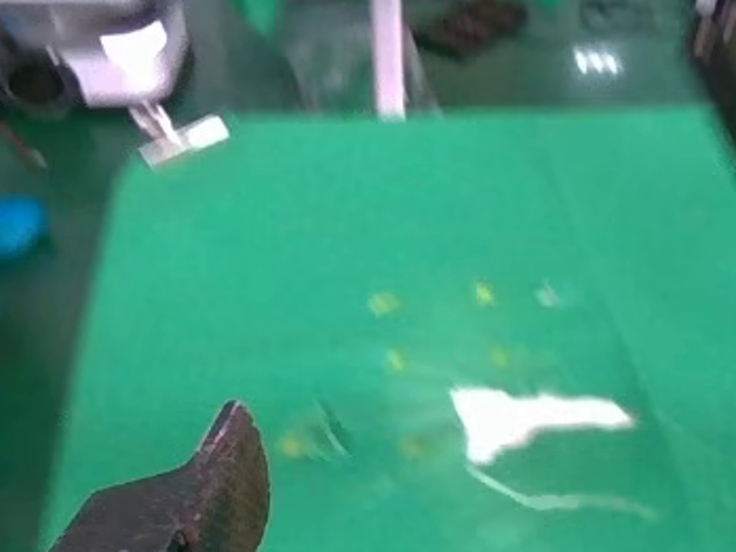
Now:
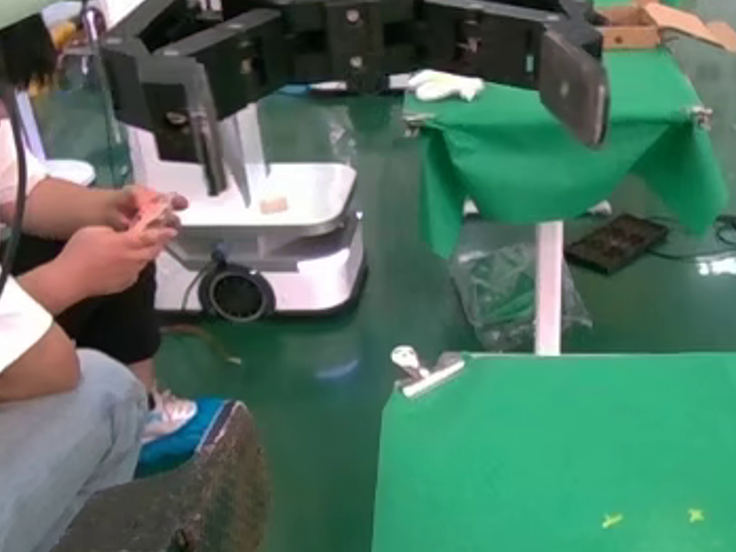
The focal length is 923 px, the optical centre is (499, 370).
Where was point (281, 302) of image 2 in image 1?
[88, 91]
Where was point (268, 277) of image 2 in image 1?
[70, 60]
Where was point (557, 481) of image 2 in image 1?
[323, 260]
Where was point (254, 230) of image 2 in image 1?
[42, 1]
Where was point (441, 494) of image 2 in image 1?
[178, 278]
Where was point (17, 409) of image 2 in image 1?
out of view
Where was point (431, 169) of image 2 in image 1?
out of view
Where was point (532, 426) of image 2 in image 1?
[300, 198]
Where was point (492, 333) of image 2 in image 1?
hidden
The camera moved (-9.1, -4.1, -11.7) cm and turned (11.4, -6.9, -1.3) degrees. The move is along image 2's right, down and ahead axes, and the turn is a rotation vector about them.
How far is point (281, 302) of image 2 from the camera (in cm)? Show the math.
In image 1: (88, 91)
Lens distortion: small
With the camera's turn undone = (88, 91) rotated by (-11.4, 6.9, 1.3) degrees = (232, 283)
Shift in x = 232 - 281 = -49 px
Pixels from centre = 232 - 499 = -267 px
Depth = (focal length * move right - pixels from centre * move ahead) / shift = (923 * (-9.1) - (-267) * (-11.7)) / (-49) = (-8399.3 - 3123.9) / (-49) = -11523.2 / (-49) = 235.2 cm
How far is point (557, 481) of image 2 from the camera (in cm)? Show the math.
In image 1: (323, 260)
Lens distortion: small
With the camera's turn undone = (323, 260) rotated by (-11.4, 6.9, 1.3) degrees = (437, 442)
Shift in x = 437 - 557 = -120 px
Pixels from centre = 437 - 499 = -62 px
Depth = (focal length * move right - pixels from centre * move ahead) / shift = (923 * (-9.1) - (-62) * (-11.7)) / (-120) = (-8399.3 - 725.4) / (-120) = -9124.7 / (-120) = 76.0 cm
